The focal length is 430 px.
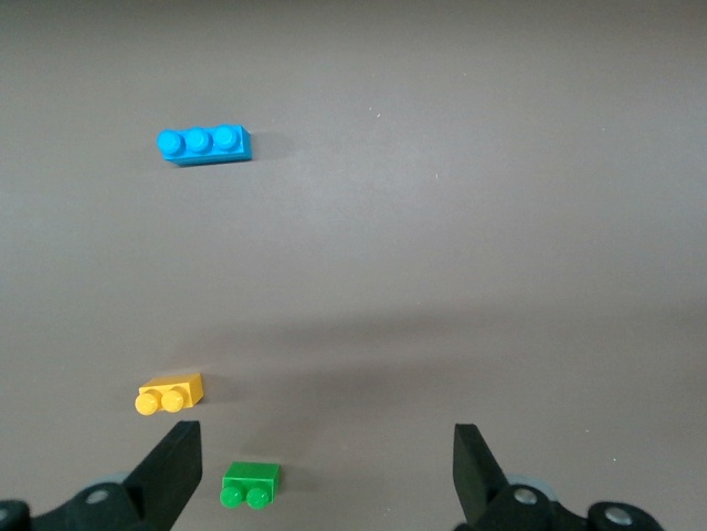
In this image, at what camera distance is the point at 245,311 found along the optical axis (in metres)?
0.541

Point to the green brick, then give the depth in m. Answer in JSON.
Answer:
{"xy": [251, 485], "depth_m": 0.517}

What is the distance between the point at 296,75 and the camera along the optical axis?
518mm

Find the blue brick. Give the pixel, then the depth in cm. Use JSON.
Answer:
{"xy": [203, 145], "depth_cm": 47.5}

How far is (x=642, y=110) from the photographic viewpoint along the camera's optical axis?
0.520 meters

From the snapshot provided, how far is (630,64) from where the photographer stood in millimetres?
515

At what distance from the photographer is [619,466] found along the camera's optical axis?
556mm

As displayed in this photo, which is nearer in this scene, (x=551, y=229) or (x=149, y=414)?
(x=149, y=414)

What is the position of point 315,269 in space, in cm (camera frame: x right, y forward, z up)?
(-5.2, 53.7, 0.1)

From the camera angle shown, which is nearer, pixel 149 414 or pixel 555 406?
pixel 149 414

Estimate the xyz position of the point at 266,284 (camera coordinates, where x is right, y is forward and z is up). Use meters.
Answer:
(-0.113, 0.538, -0.018)

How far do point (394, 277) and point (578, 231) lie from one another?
23.6 centimetres

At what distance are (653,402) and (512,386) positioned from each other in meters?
0.186

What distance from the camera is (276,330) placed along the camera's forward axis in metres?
0.543

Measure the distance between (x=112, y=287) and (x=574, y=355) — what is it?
595 mm

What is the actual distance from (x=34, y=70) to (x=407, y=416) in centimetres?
62.9

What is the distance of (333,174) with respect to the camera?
0.527 metres

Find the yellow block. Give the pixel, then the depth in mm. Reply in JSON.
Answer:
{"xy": [170, 395], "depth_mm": 497}

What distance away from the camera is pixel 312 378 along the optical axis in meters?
0.548
